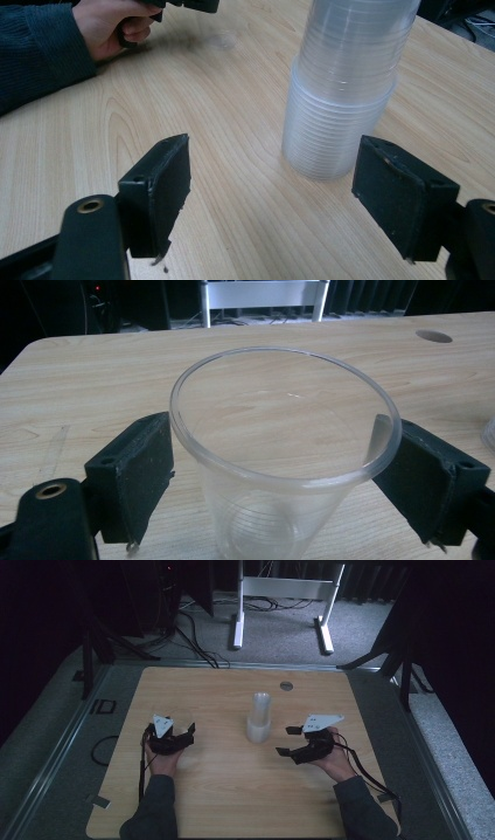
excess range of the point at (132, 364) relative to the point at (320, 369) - 169 mm
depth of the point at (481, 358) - 329 mm
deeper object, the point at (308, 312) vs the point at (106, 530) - the point at (308, 312)
